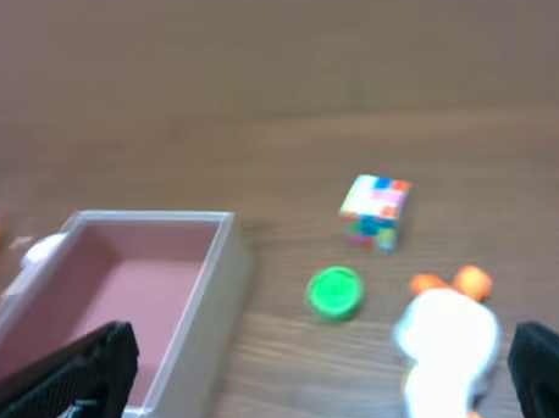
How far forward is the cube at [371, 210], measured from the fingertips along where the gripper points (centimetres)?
Looks like 30.6 cm.

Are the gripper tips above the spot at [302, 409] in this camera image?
Yes.

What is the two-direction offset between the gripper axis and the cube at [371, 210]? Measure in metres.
Shift 0.055 m to the right and 0.112 m down.

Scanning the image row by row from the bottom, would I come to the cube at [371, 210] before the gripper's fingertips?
No.

